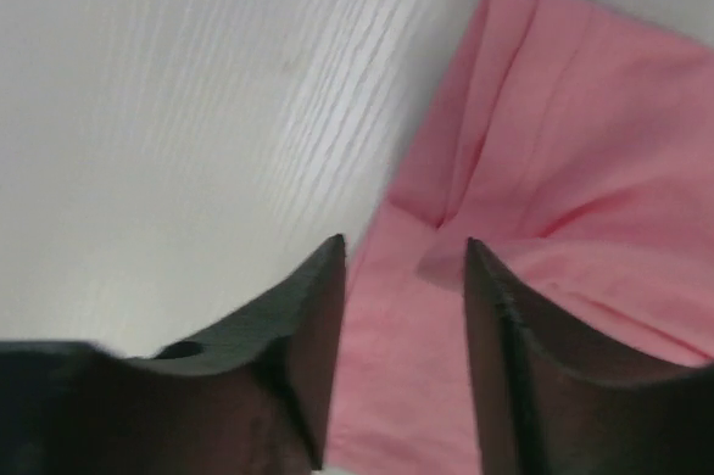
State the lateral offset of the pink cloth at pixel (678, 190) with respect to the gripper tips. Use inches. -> Something like 3.6 inches to the right.
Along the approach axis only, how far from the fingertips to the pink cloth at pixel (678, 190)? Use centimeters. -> It's 3.1 centimeters.
